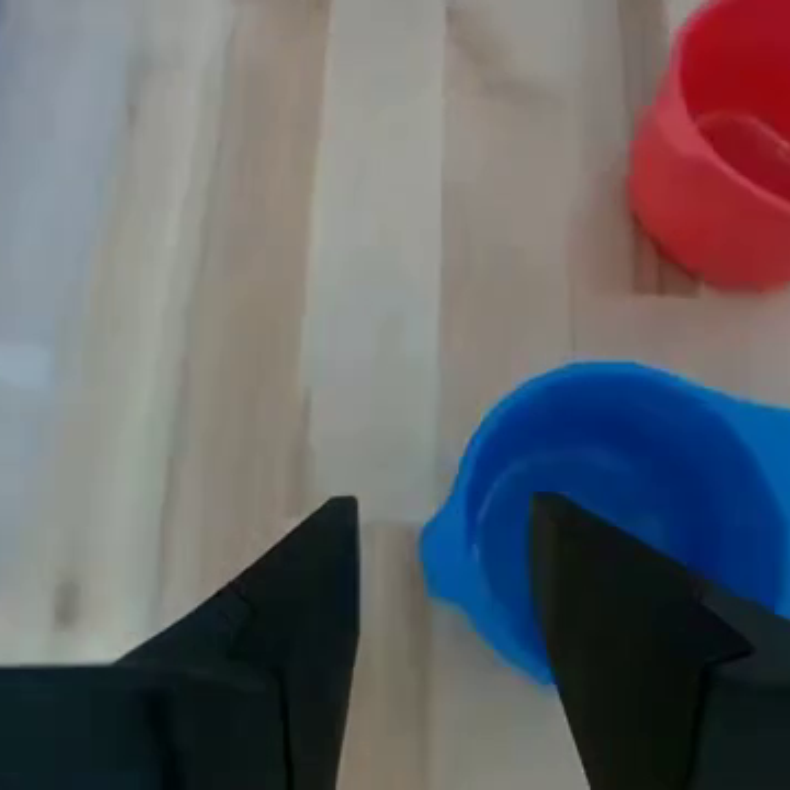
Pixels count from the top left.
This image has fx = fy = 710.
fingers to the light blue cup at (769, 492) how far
10.0 cm.
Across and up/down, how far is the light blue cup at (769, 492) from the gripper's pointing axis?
Right by 8.2 cm / down by 2.1 cm.
